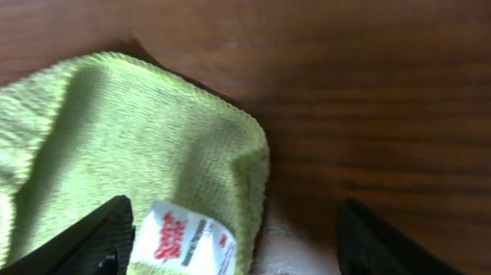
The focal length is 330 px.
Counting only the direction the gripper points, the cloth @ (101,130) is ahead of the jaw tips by 4.0 cm.
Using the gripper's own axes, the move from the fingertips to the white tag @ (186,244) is 1.5 cm to the left, 1.3 cm down and 0.4 cm forward.
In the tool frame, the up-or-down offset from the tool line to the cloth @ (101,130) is 0.9 cm up.
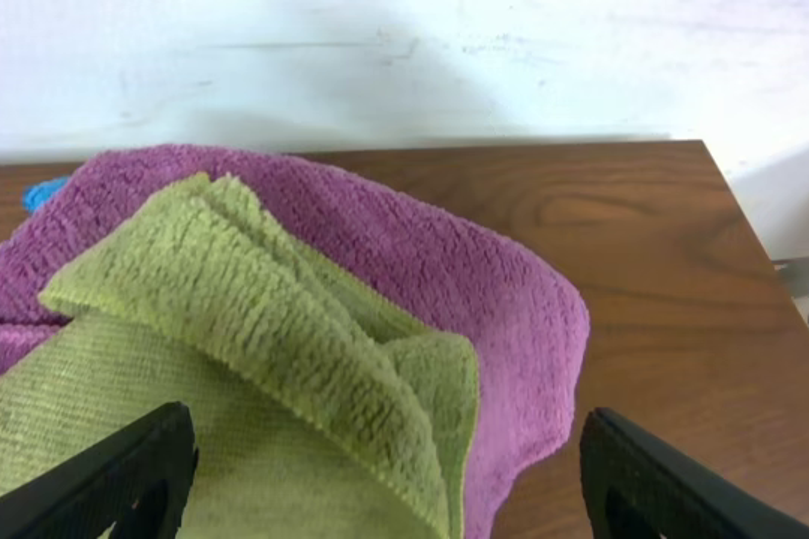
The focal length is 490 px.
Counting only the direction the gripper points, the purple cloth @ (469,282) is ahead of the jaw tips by 10.6 cm.
